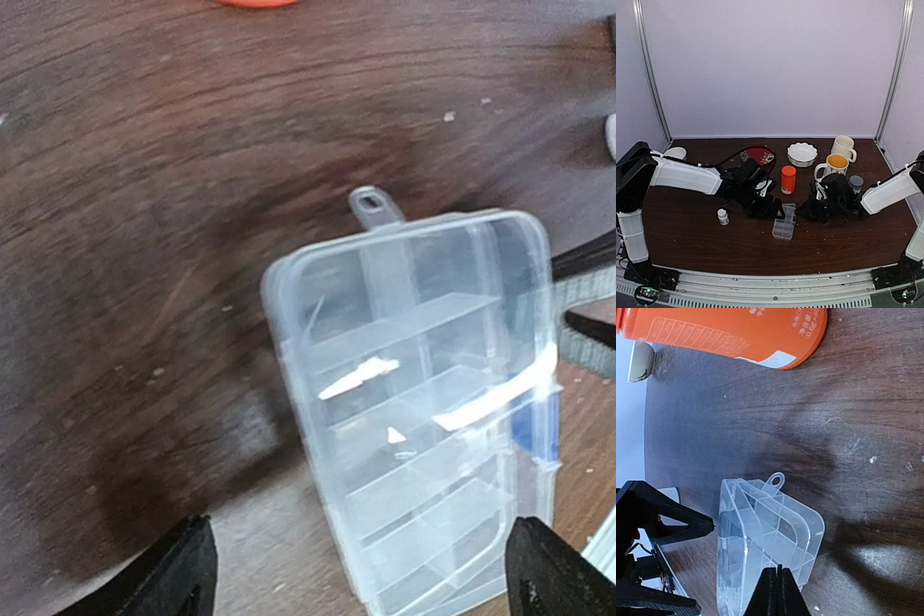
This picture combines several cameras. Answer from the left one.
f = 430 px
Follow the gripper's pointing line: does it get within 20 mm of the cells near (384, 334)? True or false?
false
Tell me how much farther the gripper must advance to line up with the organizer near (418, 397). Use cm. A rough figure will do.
3 cm
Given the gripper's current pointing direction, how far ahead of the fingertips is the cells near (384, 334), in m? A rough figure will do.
0.03 m
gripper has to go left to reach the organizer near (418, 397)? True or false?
false
